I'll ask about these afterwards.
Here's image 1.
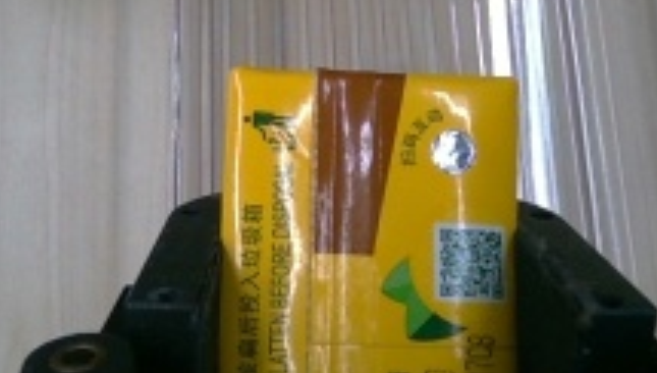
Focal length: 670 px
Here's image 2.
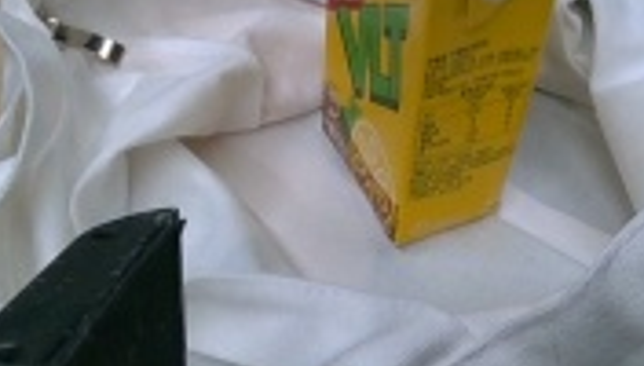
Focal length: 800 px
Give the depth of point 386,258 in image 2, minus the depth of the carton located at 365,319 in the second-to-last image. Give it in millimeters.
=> 188
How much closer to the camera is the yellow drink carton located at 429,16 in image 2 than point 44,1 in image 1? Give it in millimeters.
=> 65
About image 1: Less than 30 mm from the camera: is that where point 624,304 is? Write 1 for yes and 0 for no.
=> 0
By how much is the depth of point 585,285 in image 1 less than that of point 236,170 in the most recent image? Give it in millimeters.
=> 223
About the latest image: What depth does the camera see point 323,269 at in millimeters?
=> 261
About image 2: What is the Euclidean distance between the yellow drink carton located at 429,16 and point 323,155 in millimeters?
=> 105
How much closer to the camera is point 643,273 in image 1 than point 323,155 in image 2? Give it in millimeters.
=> 38
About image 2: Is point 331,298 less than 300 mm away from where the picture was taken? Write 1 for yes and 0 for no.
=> 1
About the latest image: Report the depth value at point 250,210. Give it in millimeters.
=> 279
